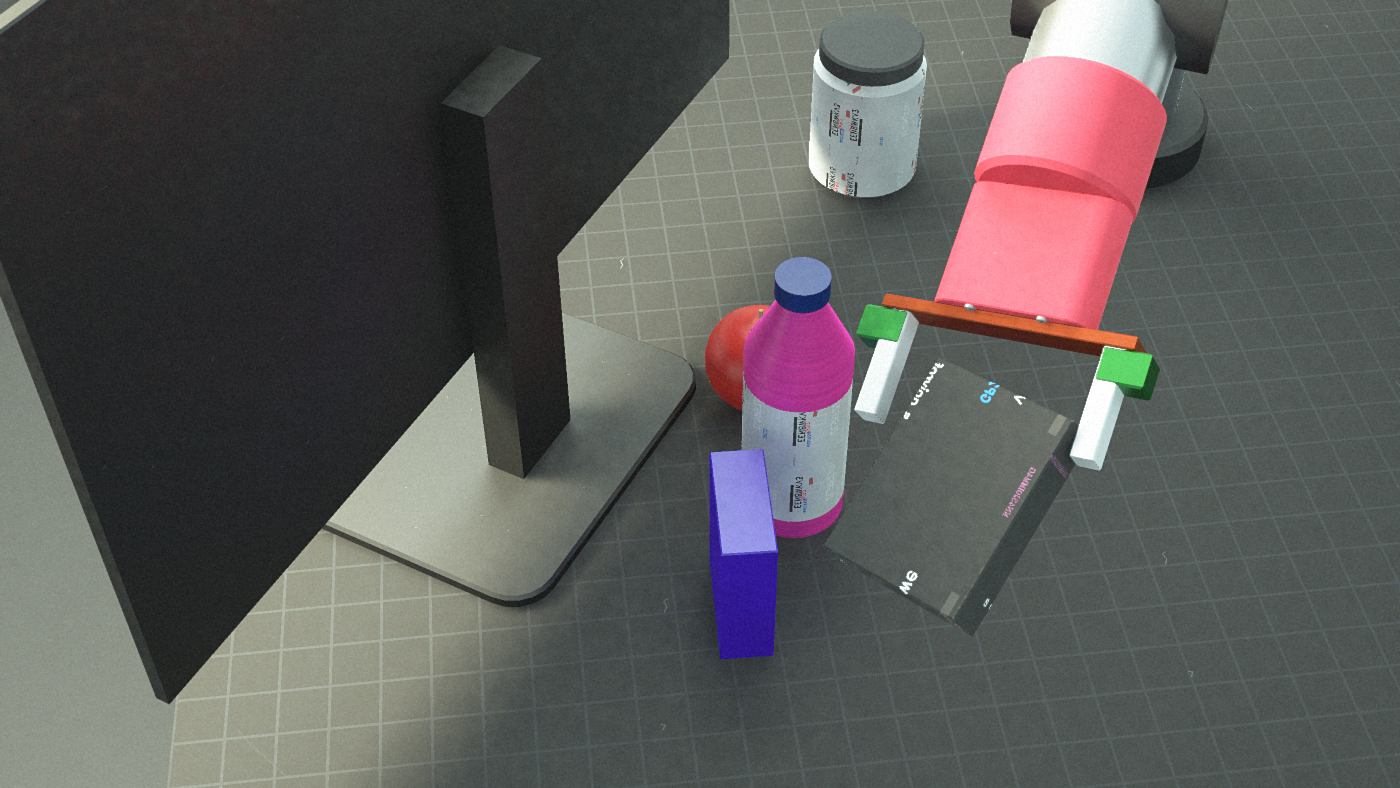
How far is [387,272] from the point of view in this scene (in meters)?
0.903

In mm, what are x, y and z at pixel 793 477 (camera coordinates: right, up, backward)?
(53, -47, -1019)

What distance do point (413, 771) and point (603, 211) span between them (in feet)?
1.515

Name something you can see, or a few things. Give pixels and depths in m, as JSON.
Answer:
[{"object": "monitor", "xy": [331, 283], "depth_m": 0.859}]

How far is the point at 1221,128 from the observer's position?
4.351 feet

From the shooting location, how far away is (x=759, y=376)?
974mm

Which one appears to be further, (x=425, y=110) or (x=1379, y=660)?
(x=1379, y=660)

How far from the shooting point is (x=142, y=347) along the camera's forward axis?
2.441 ft

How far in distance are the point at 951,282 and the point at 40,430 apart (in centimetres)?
168.8

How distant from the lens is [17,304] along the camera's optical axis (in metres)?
0.668

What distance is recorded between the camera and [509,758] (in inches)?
37.57

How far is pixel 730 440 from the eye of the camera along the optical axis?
1112 mm

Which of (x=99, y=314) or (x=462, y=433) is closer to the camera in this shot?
(x=99, y=314)

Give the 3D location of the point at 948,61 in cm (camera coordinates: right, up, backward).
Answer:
(19.2, 25.6, -138.5)

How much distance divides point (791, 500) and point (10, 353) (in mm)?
1581

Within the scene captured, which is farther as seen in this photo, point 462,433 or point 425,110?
point 462,433

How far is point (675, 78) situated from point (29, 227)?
0.556m

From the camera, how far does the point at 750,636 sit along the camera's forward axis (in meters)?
0.984
